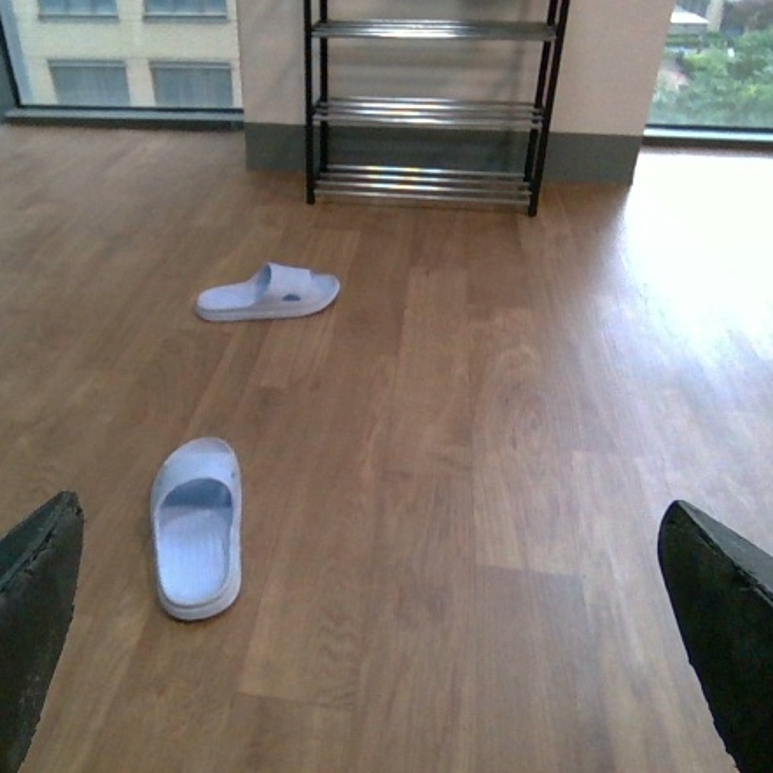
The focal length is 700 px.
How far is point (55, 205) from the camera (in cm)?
162.5
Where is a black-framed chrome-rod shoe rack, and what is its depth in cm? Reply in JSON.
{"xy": [336, 174], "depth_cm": 172.8}
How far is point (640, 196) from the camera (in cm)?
168.0
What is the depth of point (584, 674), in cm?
62.0
